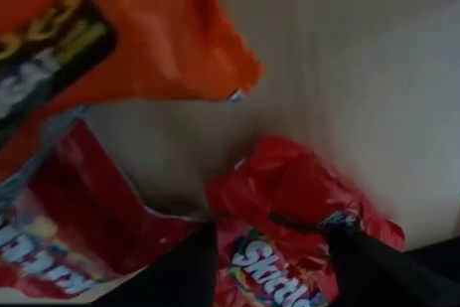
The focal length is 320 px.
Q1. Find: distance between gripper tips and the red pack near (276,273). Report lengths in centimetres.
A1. 1.3 centimetres

